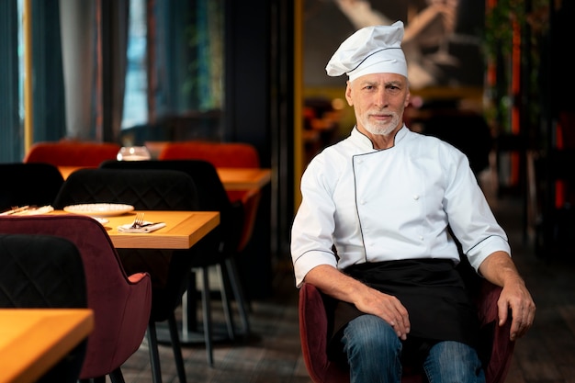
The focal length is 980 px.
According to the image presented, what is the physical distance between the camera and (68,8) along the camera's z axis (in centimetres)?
598

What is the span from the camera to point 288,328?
4.91 m

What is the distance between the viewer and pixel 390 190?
2822 mm

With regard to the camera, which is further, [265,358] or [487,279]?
[265,358]

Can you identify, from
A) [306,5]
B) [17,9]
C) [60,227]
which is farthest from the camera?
[306,5]

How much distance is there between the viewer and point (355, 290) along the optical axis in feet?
8.52

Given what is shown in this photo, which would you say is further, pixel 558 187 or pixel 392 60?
pixel 558 187

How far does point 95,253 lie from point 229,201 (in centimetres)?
195

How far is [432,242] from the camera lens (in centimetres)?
280

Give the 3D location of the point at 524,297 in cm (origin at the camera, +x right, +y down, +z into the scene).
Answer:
(62, 28, 255)

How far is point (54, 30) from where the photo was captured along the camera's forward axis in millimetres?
5910

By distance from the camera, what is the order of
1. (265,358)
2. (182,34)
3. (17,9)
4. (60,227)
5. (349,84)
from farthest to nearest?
(182,34)
(17,9)
(265,358)
(349,84)
(60,227)

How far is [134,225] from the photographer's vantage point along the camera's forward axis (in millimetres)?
3051

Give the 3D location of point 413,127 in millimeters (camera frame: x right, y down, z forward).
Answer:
(1593, -811, 12312)

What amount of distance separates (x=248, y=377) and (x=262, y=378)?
0.07m

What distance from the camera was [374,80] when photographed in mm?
2875

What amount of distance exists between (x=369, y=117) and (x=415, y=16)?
37.9 feet

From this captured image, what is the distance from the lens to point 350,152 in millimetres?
2898

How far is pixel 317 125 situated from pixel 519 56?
270 cm

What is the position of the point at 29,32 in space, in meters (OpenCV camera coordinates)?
(-1.49, -0.92, 5.65)

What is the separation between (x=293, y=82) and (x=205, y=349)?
130 inches

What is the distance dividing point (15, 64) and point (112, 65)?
40.5 inches

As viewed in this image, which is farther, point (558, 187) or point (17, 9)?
point (558, 187)
